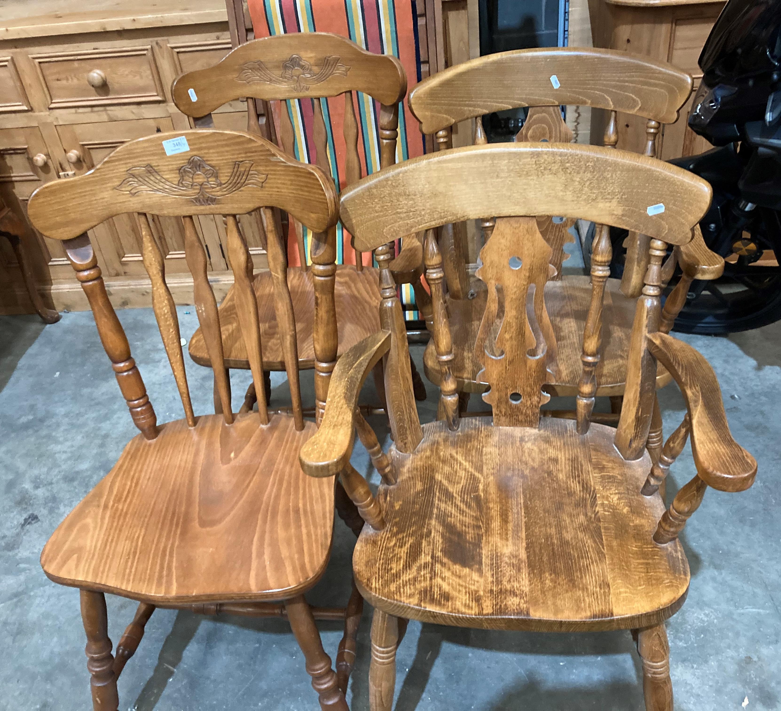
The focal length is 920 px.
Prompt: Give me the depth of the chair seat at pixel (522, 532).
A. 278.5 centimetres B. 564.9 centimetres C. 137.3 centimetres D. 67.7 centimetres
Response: C

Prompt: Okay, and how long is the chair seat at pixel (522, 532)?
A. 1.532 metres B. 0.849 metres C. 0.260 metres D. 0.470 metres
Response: D

